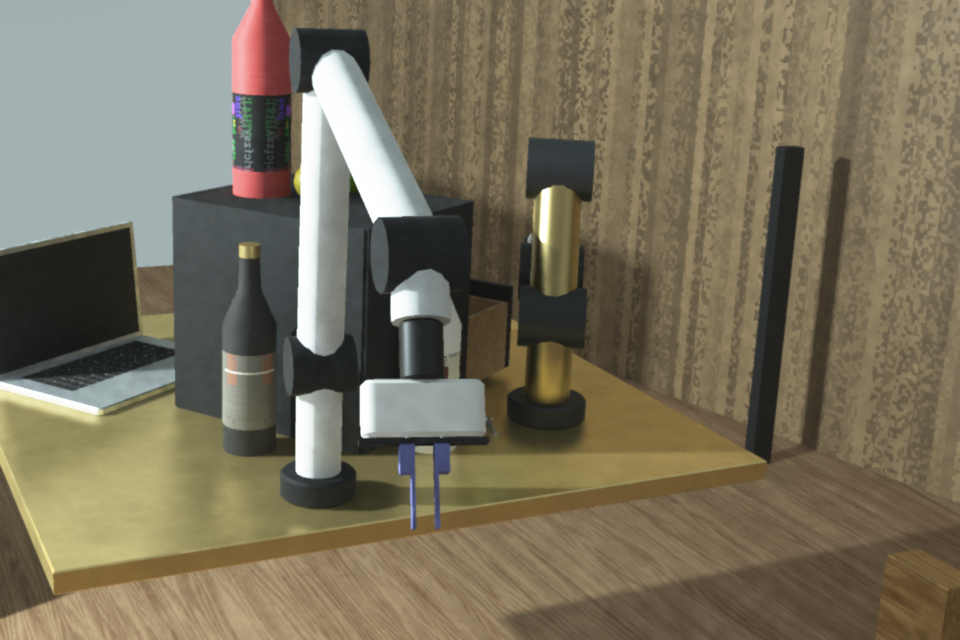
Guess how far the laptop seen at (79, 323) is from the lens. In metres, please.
about 2.32m
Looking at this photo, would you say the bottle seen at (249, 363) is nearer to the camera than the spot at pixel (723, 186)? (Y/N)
Y
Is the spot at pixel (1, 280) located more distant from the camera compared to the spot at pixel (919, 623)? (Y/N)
N
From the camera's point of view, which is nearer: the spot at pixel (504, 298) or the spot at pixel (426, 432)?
the spot at pixel (426, 432)
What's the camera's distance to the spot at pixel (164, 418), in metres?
about 2.08m
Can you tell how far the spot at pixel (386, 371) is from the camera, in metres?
about 1.99m
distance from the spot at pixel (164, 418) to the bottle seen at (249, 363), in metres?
about 0.25m
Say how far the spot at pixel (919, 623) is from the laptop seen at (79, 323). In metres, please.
about 1.95m
